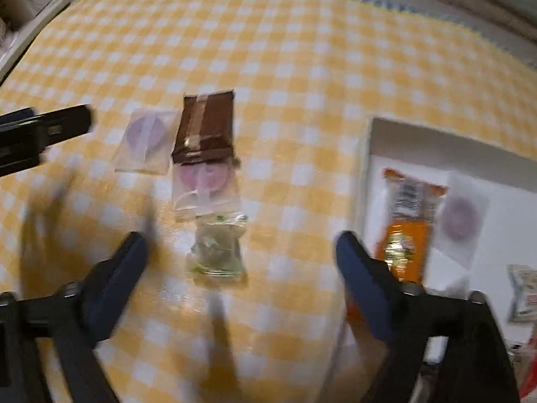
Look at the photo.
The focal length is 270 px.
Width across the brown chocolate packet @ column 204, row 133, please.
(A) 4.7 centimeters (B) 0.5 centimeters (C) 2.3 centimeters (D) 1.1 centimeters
(A) 4.7 centimeters
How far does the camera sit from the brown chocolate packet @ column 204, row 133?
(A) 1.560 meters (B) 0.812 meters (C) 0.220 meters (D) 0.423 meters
(C) 0.220 meters
